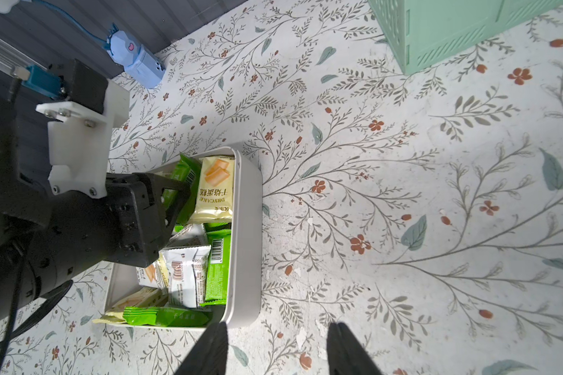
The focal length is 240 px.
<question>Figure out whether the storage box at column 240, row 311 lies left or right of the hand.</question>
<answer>left</answer>
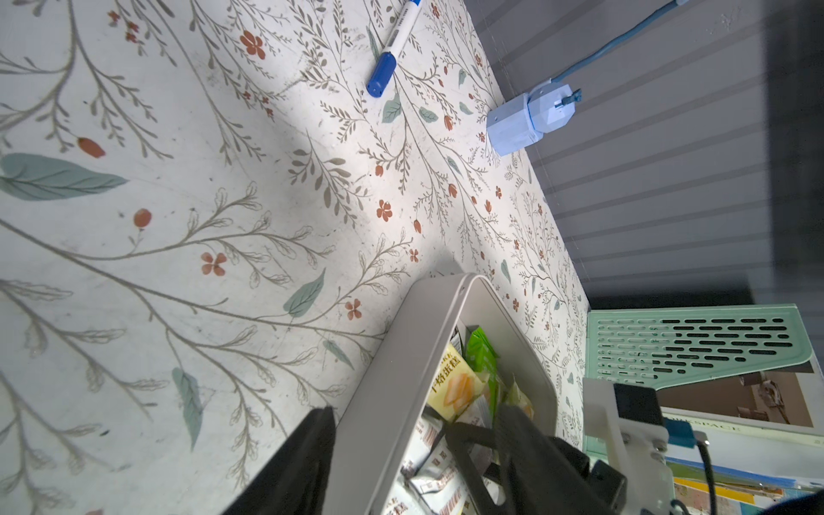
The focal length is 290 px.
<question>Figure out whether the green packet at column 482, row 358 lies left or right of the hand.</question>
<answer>right</answer>
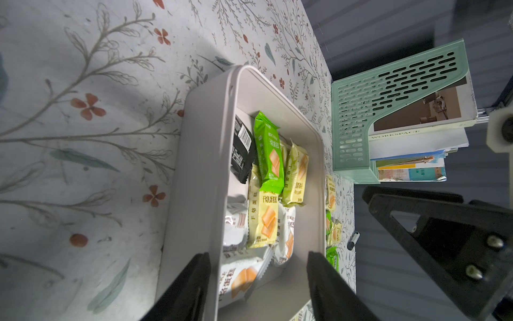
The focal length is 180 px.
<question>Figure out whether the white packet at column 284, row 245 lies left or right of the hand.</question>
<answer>right</answer>
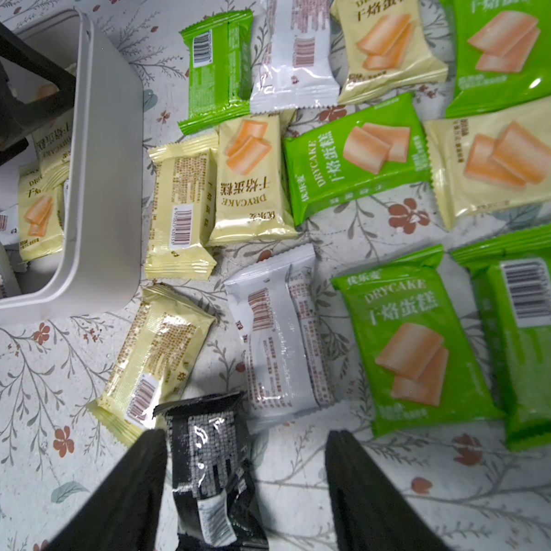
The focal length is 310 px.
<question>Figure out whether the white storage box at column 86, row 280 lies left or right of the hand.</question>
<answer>left</answer>
